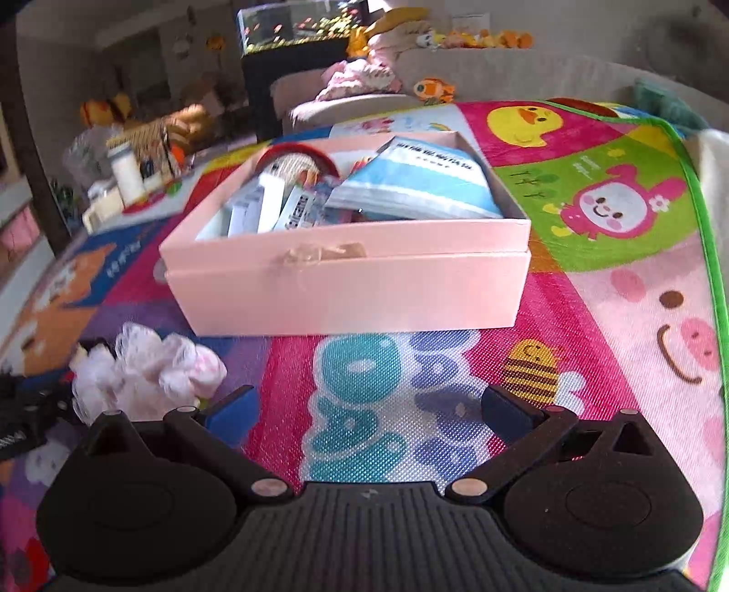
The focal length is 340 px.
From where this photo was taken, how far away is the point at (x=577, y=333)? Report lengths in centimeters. The depth is 17.2 cm.
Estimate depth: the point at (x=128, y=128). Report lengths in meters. 1.596 m from the camera.
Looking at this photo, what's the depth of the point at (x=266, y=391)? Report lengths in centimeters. 16.6 cm, roughly.
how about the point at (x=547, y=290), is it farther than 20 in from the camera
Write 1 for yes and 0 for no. 0
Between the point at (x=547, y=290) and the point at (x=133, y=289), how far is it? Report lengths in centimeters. It comes to 34.0 cm.
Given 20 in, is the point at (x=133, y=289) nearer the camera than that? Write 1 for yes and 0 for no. 1
